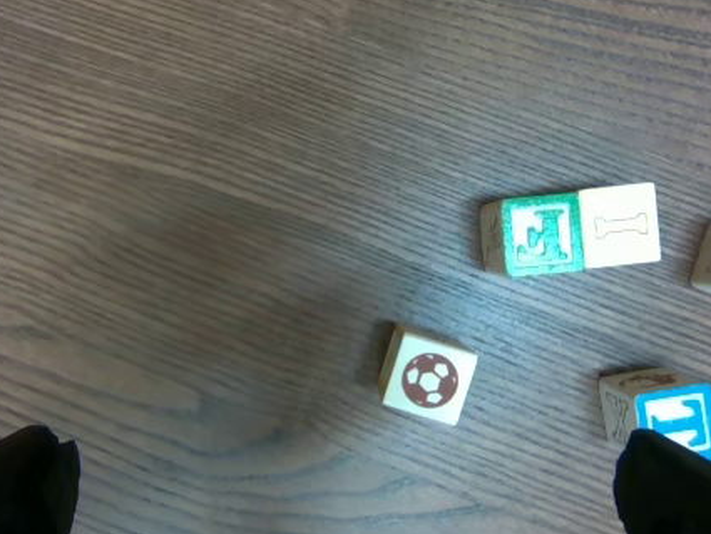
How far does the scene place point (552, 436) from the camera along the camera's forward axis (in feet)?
0.809

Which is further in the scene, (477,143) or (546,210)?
(477,143)

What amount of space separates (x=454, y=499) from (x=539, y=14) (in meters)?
0.219

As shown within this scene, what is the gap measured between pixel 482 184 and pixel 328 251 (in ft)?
0.243

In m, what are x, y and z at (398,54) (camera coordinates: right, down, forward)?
(0.019, -0.094, 0.241)

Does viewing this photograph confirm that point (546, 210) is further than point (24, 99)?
No

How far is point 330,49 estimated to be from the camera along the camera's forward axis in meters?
0.239

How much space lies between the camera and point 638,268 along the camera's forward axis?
0.247 meters

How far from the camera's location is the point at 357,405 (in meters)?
0.242

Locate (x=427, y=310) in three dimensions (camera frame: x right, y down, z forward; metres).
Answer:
(0.031, 0.019, 0.243)

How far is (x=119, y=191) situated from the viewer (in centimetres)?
23.6

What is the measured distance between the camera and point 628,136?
0.805 ft

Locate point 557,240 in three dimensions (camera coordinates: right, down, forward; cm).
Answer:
(7.8, -1.0, 21.4)

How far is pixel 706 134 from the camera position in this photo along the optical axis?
0.247 m

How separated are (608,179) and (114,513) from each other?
266 millimetres

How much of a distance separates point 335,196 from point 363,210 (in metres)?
0.014

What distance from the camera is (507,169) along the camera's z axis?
0.244 metres

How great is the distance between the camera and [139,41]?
0.236m

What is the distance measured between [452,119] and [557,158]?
0.163 feet

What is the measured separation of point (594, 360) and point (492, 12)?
0.160 meters
